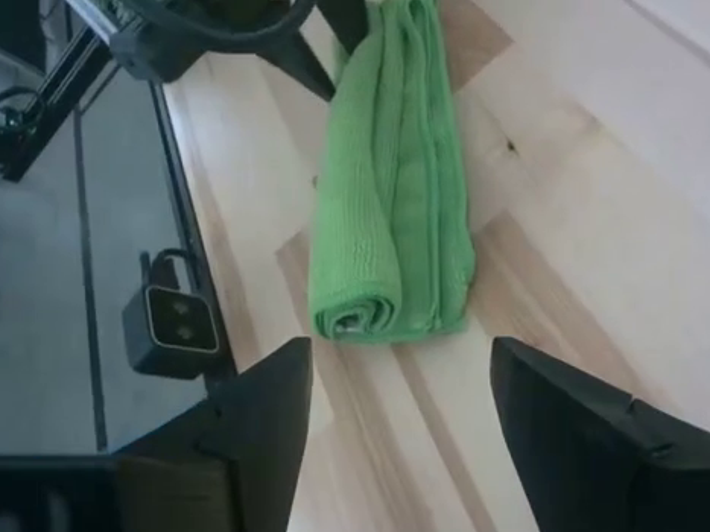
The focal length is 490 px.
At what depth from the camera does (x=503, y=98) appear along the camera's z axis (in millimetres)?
243

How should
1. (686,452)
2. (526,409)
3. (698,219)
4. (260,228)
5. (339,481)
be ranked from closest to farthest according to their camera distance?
(686,452) → (526,409) → (698,219) → (339,481) → (260,228)

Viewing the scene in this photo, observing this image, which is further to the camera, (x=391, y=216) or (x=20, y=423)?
(x=20, y=423)

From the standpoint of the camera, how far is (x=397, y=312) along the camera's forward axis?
0.20 m

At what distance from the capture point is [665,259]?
0.18 m

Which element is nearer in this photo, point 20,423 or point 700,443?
point 700,443

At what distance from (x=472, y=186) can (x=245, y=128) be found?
20.6cm

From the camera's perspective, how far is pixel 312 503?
9.24 inches

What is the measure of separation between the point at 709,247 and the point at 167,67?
0.23 m

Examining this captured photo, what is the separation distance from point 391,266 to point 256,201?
0.16 meters

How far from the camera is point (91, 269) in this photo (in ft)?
6.51

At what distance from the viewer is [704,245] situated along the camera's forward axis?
6.82 inches

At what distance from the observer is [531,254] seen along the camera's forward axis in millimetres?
210

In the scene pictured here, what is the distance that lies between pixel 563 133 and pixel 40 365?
231.2 cm

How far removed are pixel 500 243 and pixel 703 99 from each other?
94 millimetres

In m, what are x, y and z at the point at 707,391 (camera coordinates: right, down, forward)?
(0.116, 0.041, 0.160)

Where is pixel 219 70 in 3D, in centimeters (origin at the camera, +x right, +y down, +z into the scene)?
(-11.9, -17.1, 42.9)

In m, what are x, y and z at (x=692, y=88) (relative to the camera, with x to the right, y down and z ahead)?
(0.133, -0.070, 0.192)

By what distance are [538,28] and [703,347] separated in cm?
16.9

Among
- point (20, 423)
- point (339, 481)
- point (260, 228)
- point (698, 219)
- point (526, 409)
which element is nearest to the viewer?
point (526, 409)

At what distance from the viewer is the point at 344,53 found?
30.1 centimetres

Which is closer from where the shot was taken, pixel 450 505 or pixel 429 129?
pixel 450 505

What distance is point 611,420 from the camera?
67 millimetres
